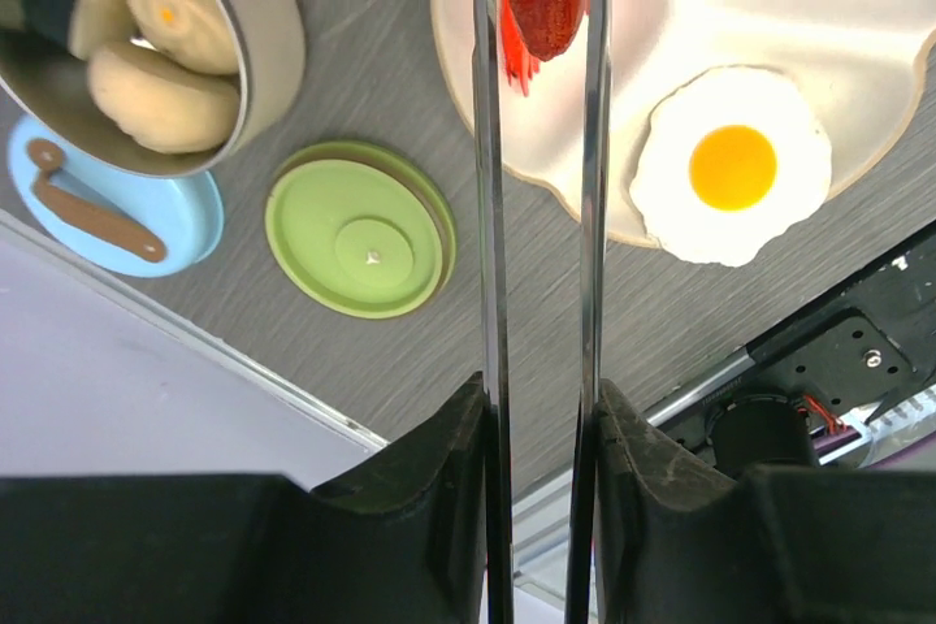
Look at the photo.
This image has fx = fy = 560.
If the fried egg at <733, 165> were dragged vertically to the bottom of the photo, would the bottom-right quarter contain it?
Yes.
Suppose a robot labels objects in order along a horizontal pass, and the green lid at <359, 220> gets an earlier label than the fried egg at <733, 165>. Did it start at the right or left?
Left.
If a divider were set up midway between the green lid at <359, 220> and the blue lid at <174, 207>, which compartment would the green lid at <359, 220> end up in, from the camera's view: right or left?
Right.
To move the blue lid at <174, 207> off the picture by the shortest route, should it be slid left or right?
Left.
